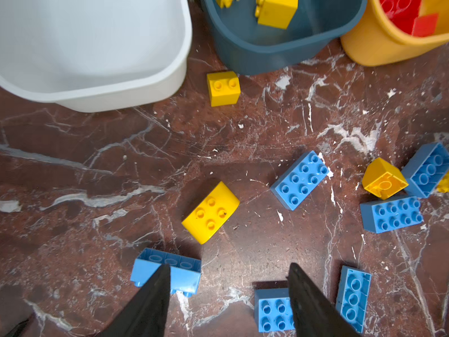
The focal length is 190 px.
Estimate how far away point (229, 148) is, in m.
0.228
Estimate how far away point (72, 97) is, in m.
0.148
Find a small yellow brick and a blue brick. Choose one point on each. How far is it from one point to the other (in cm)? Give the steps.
Small yellow brick: at (223, 82), depth ~ 20.2 cm
Blue brick: at (307, 172), depth ~ 21.3 cm
Difference in the image plane ~ 13.1 cm
Depth difference = 21.3 - 20.2 = 1.1 cm
Distance = sqrt(difference in the image plane**2 + depth difference**2) = sqrt(13.1**2 + 1.1**2) = 13.1 cm
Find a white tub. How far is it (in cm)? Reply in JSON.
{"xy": [88, 55], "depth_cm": 21.1}
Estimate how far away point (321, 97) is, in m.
0.247
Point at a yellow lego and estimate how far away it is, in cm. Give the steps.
Location: (217, 207)
Edge pixels: (191, 234), (231, 192)
Span in pixels = sqrt((231 - 191)**2 + (234 - 192)**2) = 58 px
Physical span ~ 6.0 cm
Distance = focal length * physical span / span in pixels = 190 * 6.0 / 58 = 19.7 cm
